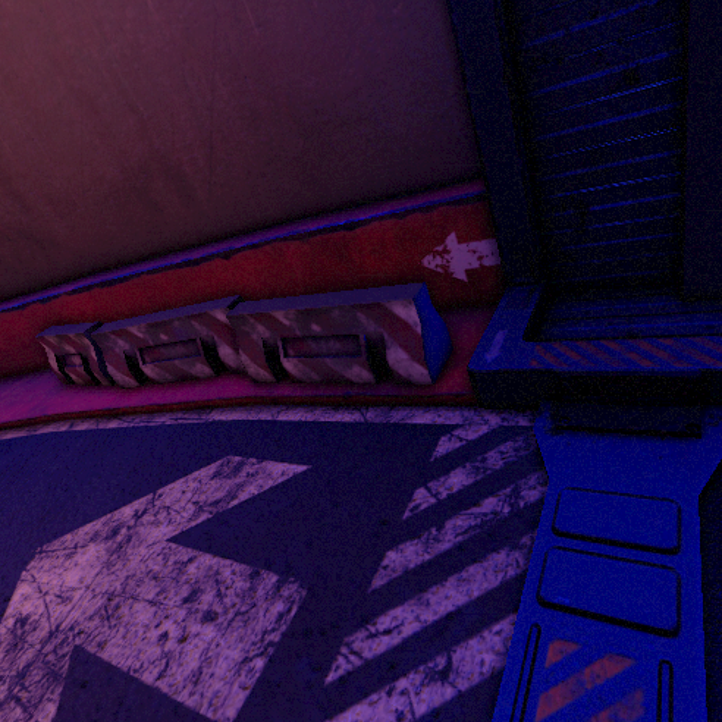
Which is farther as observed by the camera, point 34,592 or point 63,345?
point 63,345

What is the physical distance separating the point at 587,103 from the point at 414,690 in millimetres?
4479

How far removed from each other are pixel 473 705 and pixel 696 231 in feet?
12.6

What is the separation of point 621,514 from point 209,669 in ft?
9.31

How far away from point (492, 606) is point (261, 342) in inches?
149

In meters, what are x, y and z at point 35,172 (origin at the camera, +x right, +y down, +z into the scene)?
(-4.87, -2.83, 7.70)

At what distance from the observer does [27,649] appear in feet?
12.6

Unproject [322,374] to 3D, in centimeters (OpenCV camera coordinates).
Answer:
(-40, 17, 521)

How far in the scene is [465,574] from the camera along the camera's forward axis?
2.93m

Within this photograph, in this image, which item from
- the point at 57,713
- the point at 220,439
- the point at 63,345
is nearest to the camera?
the point at 57,713

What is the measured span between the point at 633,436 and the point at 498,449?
100cm

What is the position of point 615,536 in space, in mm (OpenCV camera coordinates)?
(1543, 1063, 2672)

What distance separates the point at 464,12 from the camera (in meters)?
3.75

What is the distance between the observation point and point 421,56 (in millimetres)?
4766

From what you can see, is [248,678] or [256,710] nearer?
[256,710]

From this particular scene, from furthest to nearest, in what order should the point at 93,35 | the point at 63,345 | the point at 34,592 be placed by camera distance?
the point at 63,345 → the point at 93,35 → the point at 34,592

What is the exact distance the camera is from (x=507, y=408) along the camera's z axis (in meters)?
4.04

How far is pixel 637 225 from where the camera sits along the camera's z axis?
4186mm

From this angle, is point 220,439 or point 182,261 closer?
point 220,439

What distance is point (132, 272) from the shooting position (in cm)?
756

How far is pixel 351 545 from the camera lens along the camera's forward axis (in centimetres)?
348

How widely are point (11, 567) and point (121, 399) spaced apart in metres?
2.58

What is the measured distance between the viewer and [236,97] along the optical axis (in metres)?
5.92
